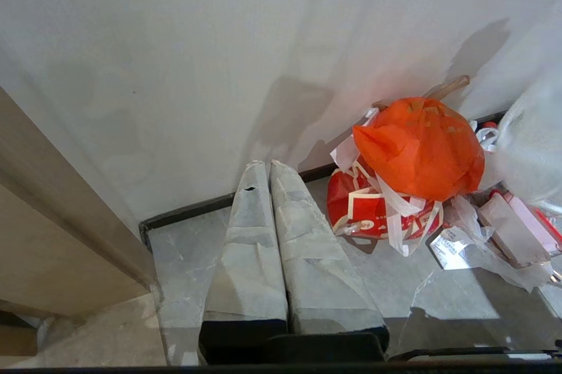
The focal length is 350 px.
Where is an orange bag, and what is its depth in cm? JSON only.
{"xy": [418, 145], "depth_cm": 56.1}
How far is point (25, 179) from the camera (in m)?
0.334
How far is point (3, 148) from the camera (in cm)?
30.0
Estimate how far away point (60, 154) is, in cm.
41.4
